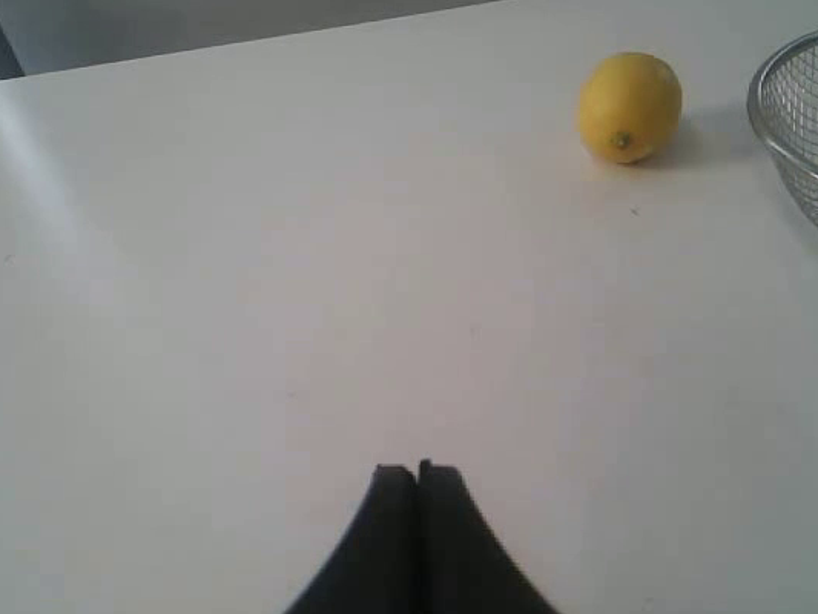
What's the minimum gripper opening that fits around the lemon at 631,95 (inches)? About 2.1 in.
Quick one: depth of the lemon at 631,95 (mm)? Depth: 401 mm.
